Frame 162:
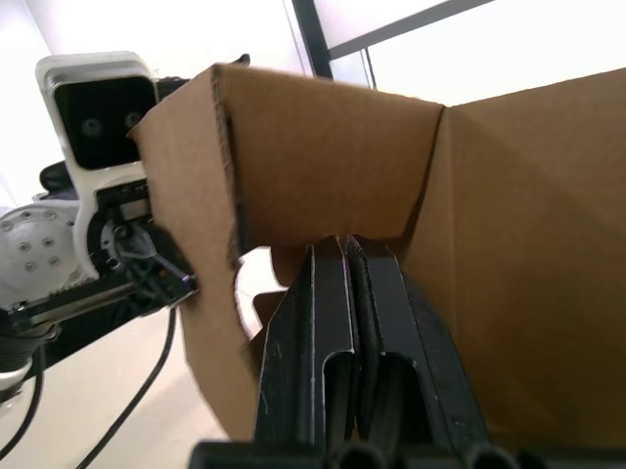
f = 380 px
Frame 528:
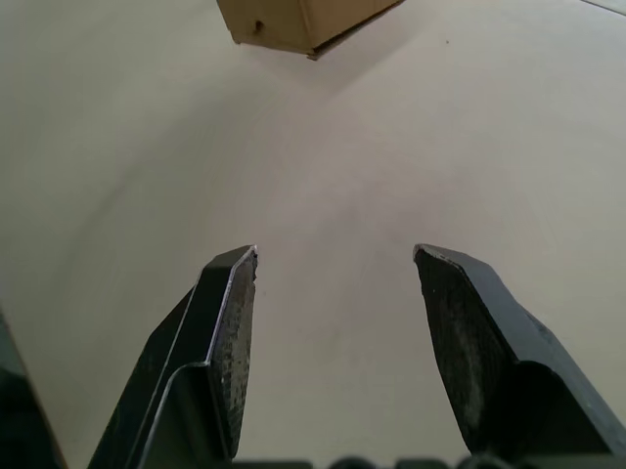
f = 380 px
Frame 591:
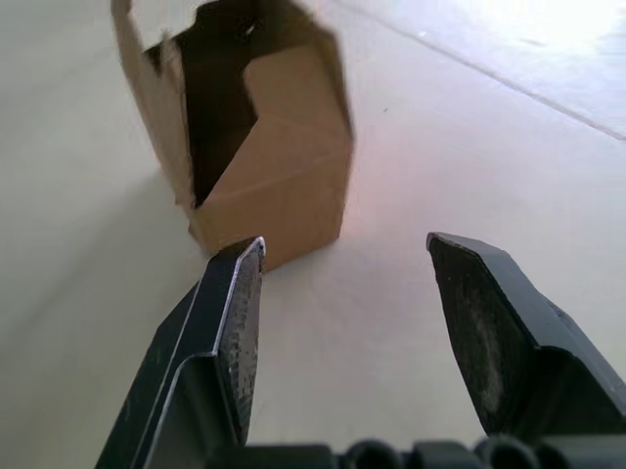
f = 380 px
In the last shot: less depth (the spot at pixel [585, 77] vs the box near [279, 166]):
the box near [279, 166]
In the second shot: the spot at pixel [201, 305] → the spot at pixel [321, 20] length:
0.241 meters
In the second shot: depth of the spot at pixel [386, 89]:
0.233 meters
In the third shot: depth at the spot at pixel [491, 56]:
0.282 meters
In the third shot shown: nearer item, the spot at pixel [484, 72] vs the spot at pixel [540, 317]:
the spot at pixel [540, 317]
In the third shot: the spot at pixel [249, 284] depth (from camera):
0.083 meters
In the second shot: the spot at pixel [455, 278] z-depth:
0.078 meters
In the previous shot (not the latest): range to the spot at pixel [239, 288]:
0.078 meters
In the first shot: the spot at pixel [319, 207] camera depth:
0.101 meters
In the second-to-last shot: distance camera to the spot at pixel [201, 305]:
0.069 meters
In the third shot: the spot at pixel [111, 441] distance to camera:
0.052 meters
